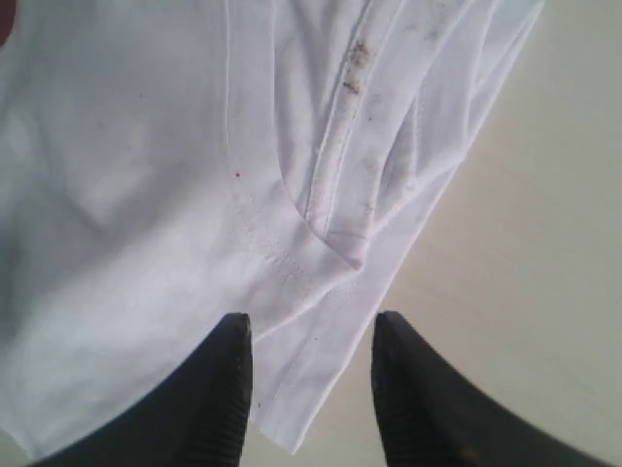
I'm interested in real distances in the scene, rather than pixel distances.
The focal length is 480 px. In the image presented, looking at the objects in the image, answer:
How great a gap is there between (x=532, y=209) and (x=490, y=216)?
0.047 ft

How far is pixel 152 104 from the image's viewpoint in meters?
0.219

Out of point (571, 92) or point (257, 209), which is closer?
point (571, 92)

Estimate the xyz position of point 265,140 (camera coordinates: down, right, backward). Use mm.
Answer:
(-32, -19, -206)

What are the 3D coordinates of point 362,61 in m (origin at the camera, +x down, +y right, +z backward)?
(-0.058, 0.020, -0.182)

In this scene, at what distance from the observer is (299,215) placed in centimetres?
20.7

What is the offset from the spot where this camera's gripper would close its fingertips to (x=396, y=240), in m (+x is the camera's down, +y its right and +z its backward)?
(-0.022, 0.036, -0.077)

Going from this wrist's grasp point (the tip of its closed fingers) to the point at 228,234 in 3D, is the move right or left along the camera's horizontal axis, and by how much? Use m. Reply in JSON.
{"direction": "left", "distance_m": 0.037}

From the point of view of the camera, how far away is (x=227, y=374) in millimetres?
90

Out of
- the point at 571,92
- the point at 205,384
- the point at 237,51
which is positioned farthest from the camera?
the point at 237,51

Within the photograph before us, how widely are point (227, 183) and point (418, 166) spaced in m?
0.085

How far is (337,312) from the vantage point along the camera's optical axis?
0.217 meters

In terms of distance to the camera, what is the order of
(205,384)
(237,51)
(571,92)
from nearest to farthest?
1. (205,384)
2. (571,92)
3. (237,51)

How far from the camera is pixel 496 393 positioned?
19.9 cm

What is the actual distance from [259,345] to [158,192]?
0.089 metres

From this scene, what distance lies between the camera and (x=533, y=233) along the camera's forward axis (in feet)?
0.583

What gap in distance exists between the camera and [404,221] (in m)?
0.194

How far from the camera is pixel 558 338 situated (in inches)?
7.23

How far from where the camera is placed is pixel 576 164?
0.167 m

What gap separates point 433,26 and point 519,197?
69 mm

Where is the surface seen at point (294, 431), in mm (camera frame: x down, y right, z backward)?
(109, -7, -245)

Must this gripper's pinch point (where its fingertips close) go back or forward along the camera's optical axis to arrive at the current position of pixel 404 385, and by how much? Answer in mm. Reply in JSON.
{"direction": "back", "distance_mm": 31}

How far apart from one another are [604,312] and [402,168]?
89 mm

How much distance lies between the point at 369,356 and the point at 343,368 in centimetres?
1.5

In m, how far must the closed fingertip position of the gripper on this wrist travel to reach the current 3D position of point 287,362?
0.122

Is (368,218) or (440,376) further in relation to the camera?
(368,218)

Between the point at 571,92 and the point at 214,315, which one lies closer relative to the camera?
the point at 571,92
